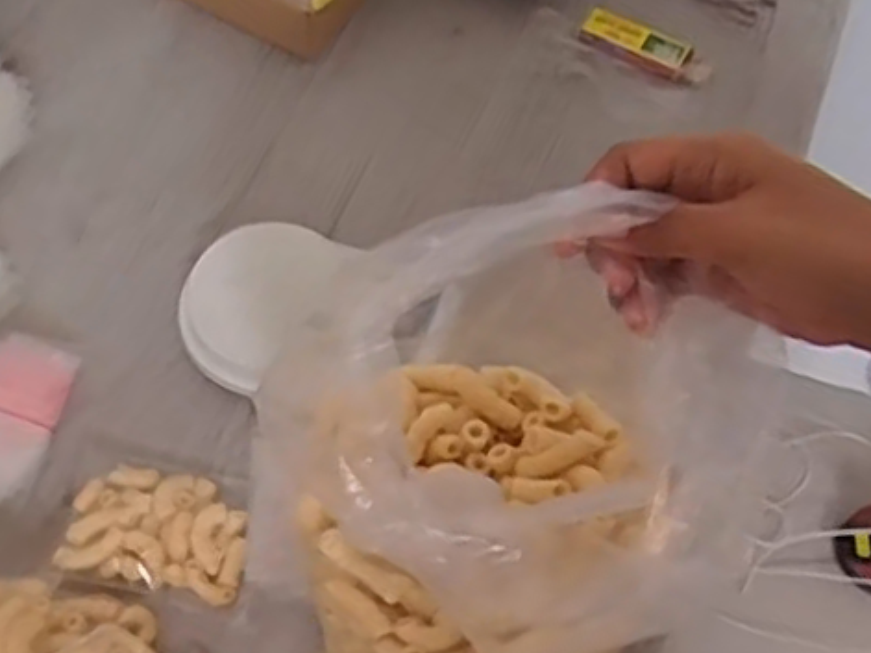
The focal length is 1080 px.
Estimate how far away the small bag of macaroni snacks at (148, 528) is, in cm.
67.5
